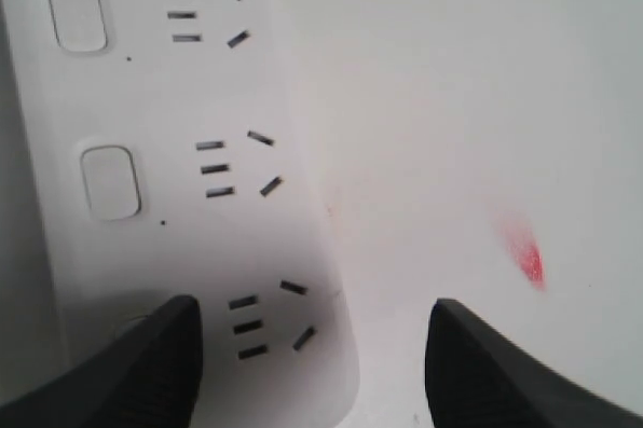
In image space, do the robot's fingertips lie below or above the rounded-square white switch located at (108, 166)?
In the picture, the robot's fingertips are below the rounded-square white switch located at (108, 166).

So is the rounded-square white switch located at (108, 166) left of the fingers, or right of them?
I'd say left.

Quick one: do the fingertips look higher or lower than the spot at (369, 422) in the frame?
In the frame, the fingertips appear higher than the spot at (369, 422).

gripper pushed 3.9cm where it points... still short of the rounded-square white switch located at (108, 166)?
No

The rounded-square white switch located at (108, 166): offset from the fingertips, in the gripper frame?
It's 4.8cm left, 4.0cm up and 2.1cm forward in the gripper's frame.

